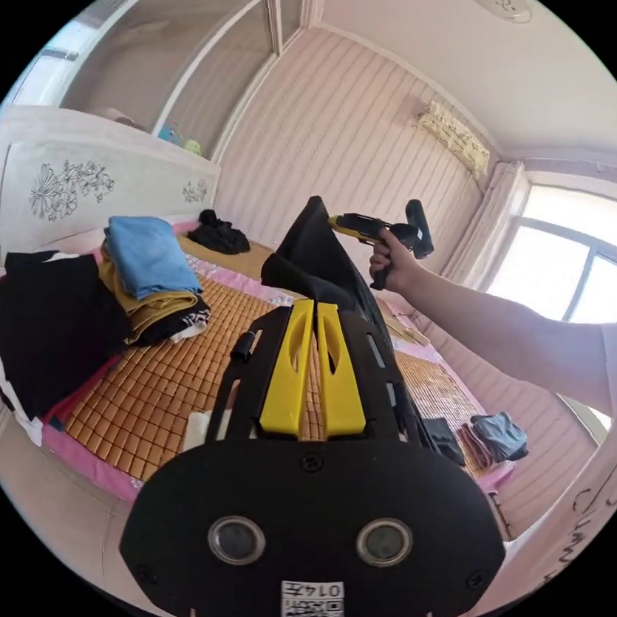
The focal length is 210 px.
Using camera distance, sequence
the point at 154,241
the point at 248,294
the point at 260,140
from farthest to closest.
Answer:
the point at 260,140
the point at 248,294
the point at 154,241

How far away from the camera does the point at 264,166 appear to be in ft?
5.322

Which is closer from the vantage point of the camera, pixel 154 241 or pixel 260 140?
pixel 154 241

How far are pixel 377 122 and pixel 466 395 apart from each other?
7.920 ft

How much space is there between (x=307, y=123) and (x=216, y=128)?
2.827ft

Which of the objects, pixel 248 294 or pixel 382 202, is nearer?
pixel 248 294

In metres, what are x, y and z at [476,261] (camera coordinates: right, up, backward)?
(1.668, 0.454, -1.611)

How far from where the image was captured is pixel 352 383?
74 millimetres

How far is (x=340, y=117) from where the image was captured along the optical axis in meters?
1.413

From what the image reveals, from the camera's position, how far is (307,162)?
1621 mm

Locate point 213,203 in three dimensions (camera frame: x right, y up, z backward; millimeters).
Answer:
(-922, 994, -1733)

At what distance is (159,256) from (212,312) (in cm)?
30.6

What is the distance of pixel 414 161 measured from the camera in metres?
1.567

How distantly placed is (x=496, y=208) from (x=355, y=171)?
1522 mm

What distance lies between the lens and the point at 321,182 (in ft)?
5.606

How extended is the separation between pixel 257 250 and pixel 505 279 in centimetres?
238.1

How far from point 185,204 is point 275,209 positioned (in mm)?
829

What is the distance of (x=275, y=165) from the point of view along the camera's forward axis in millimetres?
1624

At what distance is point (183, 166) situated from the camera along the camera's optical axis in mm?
1015

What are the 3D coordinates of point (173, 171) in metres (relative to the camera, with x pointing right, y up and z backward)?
(-0.832, 0.812, -0.935)

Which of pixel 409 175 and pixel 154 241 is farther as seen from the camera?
pixel 409 175

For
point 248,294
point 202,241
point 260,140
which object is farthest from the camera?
point 260,140

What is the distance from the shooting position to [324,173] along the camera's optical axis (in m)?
1.667
